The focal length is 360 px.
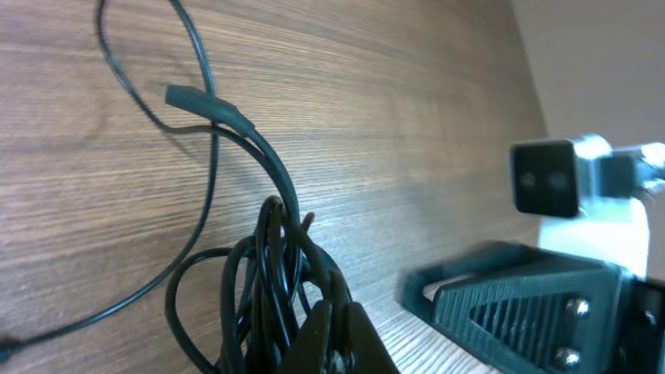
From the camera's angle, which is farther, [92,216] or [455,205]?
[455,205]

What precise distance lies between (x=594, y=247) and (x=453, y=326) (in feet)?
0.275

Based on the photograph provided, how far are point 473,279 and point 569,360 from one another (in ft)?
0.166

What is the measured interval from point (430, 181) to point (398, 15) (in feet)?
0.700

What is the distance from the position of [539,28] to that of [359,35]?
0.605 m

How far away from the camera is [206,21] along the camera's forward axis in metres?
0.263

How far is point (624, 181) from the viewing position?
6.55 inches

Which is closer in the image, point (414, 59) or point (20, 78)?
point (20, 78)

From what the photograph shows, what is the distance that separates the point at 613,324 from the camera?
14.7 cm

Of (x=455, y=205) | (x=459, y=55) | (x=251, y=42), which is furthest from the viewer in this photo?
(x=459, y=55)

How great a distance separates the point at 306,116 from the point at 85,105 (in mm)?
158

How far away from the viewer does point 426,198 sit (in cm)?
40.6

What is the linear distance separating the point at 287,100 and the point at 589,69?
0.725 m

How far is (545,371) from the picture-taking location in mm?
147

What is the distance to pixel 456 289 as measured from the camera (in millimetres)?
143

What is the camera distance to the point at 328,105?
33.0 centimetres

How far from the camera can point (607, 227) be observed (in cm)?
16.6

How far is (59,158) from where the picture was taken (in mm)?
188

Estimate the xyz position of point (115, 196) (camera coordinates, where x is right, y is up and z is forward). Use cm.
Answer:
(-12.0, -0.5, 20.1)

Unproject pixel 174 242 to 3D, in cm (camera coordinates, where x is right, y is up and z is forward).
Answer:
(-9.4, -3.3, 21.6)

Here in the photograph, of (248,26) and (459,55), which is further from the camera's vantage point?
(459,55)

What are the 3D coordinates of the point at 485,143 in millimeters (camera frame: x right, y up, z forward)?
(234, 67, 545)

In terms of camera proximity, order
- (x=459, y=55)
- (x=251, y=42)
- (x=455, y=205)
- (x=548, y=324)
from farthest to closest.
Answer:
(x=459, y=55), (x=455, y=205), (x=251, y=42), (x=548, y=324)
